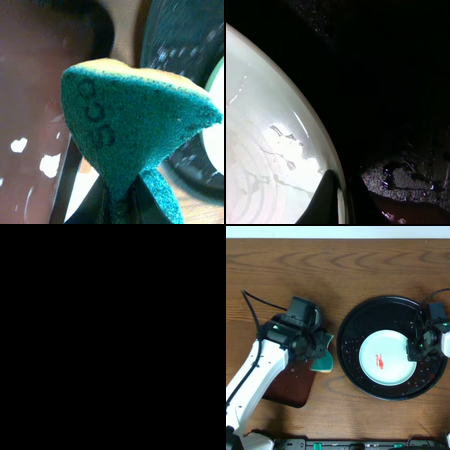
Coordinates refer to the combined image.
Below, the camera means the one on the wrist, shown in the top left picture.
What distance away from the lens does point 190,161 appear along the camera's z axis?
238 millimetres

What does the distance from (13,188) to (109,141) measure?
0.532 feet

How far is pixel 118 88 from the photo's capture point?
0.239 ft

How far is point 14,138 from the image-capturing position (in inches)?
7.19

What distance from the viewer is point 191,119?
7.7cm

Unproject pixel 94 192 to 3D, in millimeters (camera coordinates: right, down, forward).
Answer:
(-6, 29, 72)

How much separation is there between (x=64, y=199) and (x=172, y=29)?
0.20 metres

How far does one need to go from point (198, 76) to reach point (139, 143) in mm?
160

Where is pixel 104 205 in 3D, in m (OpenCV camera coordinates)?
(-0.002, 0.033, 0.072)

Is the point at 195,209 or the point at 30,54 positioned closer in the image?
the point at 30,54

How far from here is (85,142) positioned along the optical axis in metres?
0.08

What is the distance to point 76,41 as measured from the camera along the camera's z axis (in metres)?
0.17

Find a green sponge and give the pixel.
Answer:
[130,118]

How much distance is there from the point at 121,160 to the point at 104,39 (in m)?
0.13

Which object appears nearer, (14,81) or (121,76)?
(121,76)

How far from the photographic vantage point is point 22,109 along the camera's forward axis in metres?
0.18

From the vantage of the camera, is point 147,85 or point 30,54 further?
point 30,54

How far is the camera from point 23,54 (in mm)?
167
